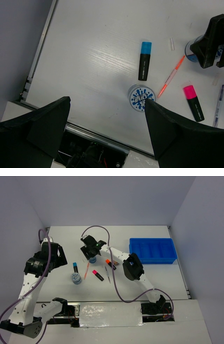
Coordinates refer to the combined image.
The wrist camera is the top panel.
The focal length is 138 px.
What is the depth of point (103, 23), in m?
0.384
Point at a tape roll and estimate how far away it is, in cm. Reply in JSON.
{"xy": [141, 97], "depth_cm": 32.6}
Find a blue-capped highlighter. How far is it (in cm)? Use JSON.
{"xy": [145, 60], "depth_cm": 37.2}
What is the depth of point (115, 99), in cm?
40.0
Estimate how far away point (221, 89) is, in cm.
37.8
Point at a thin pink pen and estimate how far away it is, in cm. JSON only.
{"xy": [170, 76], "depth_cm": 38.5}
